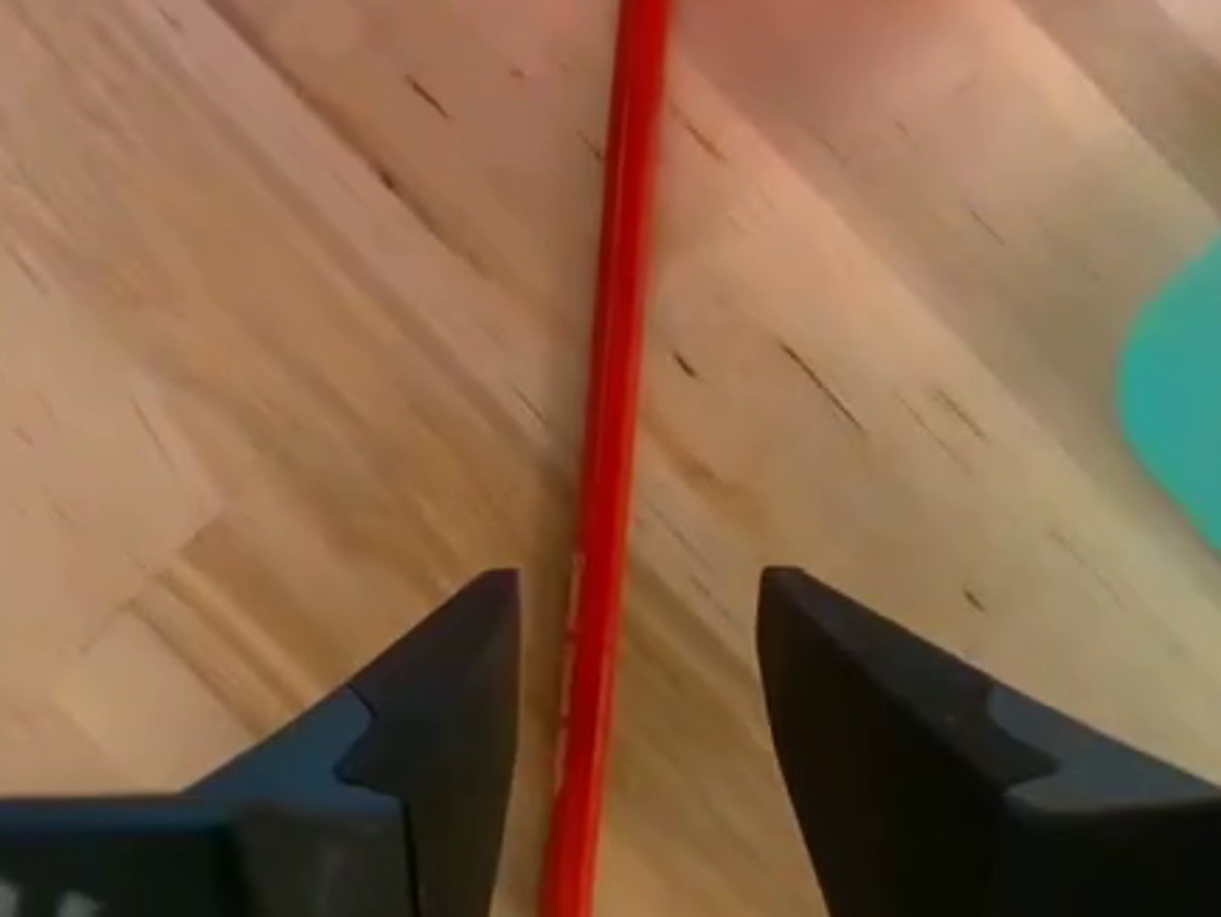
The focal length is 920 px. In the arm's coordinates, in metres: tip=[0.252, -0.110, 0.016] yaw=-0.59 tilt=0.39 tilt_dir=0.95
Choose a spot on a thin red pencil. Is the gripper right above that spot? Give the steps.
Thin red pencil: at (606, 476)
Going straight down, the gripper lands at: (633, 577)
Error right in the picture ≈ -0.005 m
Error up in the picture ≈ 0.015 m
Picture right, in the arm's axes = (cos(yaw), sin(yaw)) = (cos(-0.59), sin(-0.59)) = (0.831, -0.556)
Picture up, in the arm's axes = (-sin(yaw), cos(yaw)) = (0.556, 0.831)
Move = error right * picture right + error up * picture up = -0.005 * (0.831, -0.556) + 0.015 * (0.556, 0.831) = (0.004, 0.015) m
New position = tip + move = (0.252, -0.110) + (0.004, 0.015) = (0.256, -0.095) m
Length of the move = sqrt(0.004^2 + 0.015^2) = 0.016 m
Lined up (within 0.02 m)? 0.016 < 0.02, so yes
